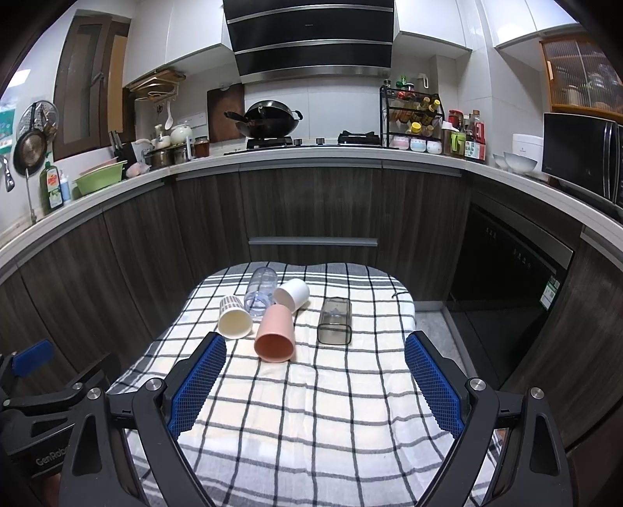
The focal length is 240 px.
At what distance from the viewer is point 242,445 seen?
0.890ft

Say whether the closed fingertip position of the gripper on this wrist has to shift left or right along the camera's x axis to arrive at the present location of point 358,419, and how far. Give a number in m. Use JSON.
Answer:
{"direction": "right", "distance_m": 0.066}

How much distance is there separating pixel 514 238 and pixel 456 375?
760mm

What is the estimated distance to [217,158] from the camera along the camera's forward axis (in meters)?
0.884

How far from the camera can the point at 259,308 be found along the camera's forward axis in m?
0.522

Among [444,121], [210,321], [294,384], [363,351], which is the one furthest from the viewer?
[444,121]

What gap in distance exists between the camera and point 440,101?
3.266ft

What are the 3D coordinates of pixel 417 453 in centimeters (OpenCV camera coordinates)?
(14.2, 25.8, 23.6)

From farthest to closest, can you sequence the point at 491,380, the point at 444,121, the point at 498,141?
1. the point at 444,121
2. the point at 498,141
3. the point at 491,380

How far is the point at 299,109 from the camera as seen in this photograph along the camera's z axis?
4.069ft

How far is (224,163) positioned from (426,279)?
107.3 cm

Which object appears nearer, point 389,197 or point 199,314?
point 199,314

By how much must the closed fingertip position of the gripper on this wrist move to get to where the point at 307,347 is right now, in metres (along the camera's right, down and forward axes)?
(-0.018, 0.121, 0.330)

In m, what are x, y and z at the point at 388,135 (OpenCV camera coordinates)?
(0.382, -0.696, 1.088)

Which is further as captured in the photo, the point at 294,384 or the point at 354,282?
the point at 354,282

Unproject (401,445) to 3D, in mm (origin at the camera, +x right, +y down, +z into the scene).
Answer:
(122, 252, 255)

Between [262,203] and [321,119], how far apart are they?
72.7 cm

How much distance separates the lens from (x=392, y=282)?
0.648 metres

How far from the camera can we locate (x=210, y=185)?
0.964m

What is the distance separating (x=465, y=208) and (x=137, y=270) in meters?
1.412

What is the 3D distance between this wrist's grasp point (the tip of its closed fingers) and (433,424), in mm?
300

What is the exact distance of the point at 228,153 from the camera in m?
0.956

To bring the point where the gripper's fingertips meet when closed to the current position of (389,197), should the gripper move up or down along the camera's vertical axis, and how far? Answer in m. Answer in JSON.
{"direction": "up", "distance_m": 0.327}

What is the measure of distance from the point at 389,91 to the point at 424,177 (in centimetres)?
62.4

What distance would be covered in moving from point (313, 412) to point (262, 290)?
29.8 centimetres

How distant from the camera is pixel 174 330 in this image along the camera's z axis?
487 mm

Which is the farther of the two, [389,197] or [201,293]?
[389,197]
